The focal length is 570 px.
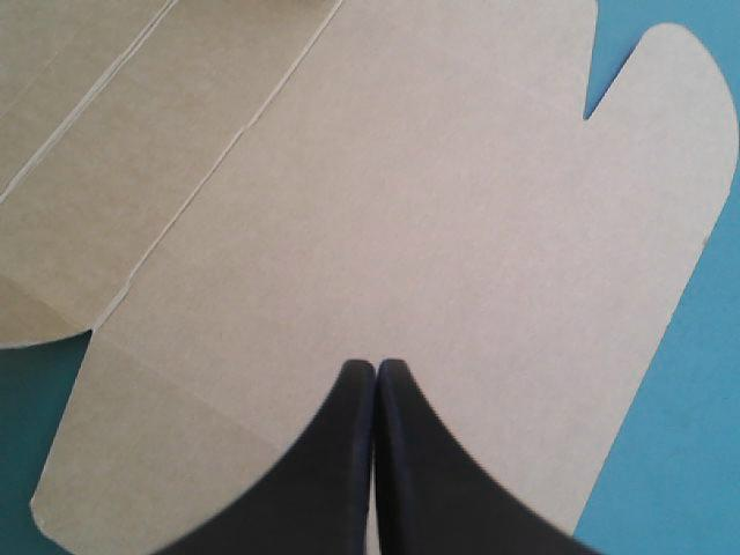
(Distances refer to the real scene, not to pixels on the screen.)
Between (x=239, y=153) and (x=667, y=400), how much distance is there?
0.967 ft

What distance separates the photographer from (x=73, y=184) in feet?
1.17

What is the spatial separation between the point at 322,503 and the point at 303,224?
289mm

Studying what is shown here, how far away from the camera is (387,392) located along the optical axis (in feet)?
0.33

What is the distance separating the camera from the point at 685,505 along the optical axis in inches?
12.31

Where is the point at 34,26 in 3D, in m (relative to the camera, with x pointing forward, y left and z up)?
(0.388, 0.226, 0.152)

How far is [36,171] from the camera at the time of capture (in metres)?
0.36

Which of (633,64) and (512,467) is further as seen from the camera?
(633,64)

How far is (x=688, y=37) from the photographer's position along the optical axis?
0.39m

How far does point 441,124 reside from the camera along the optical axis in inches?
14.70

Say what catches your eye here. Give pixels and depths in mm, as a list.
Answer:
- notch (590,110): 378 mm
- rounded ear (682,152): 371 mm

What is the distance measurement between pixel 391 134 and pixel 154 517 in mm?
260

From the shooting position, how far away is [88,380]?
1.067 feet

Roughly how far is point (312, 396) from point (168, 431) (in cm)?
8.1

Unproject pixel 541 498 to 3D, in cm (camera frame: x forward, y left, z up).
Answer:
(31.2, -9.4, -13.5)

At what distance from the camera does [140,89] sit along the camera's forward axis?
376 millimetres

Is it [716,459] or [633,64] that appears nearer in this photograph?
[716,459]
